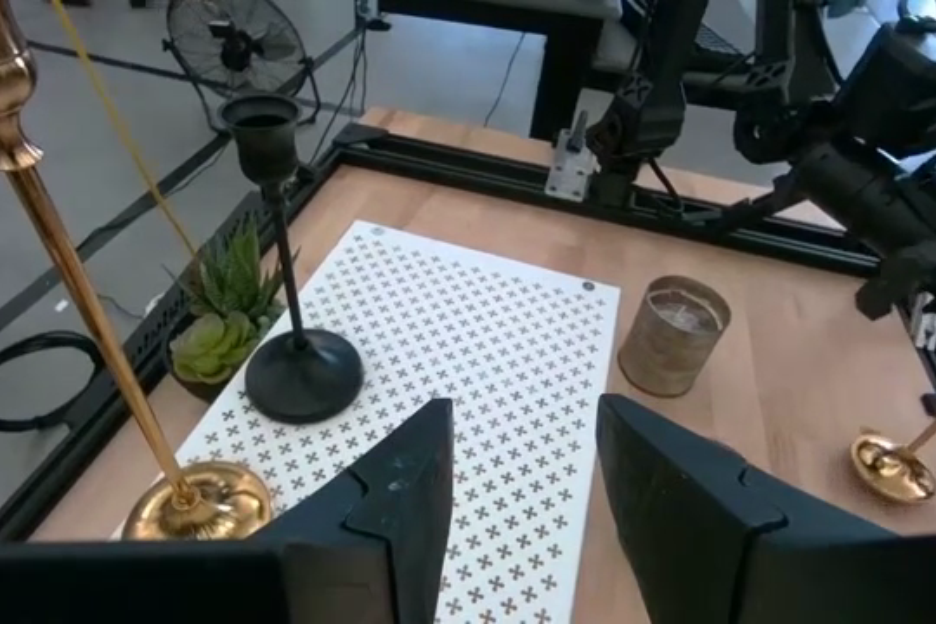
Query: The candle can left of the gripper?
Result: No
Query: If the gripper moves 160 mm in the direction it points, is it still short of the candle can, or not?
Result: Yes
